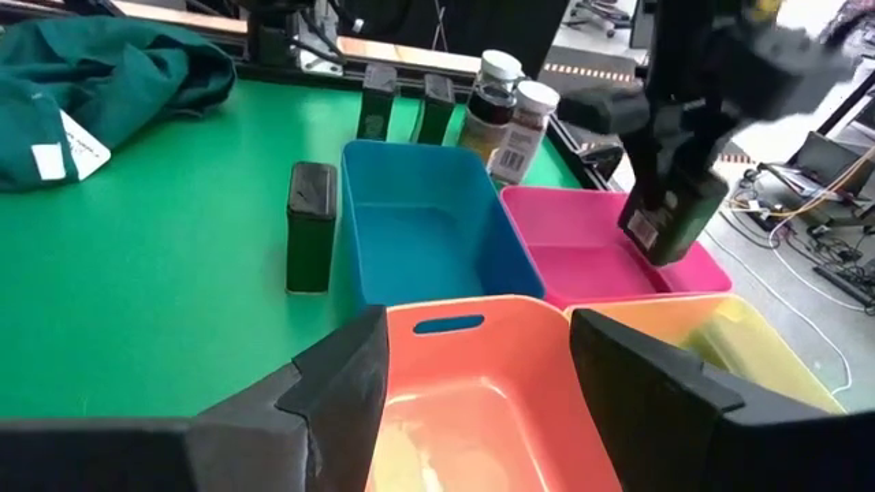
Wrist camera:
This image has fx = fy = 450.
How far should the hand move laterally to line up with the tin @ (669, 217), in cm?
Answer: right by 16.6
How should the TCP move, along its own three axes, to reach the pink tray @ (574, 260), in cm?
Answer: right by 12.0, down by 11.3, forward by 32.2
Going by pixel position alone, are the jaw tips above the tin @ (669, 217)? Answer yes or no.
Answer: no
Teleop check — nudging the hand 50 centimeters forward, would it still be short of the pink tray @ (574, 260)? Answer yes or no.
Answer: no
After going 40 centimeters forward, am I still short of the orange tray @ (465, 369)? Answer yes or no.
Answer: no
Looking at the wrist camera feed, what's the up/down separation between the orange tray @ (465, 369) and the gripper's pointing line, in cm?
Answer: down by 13.3
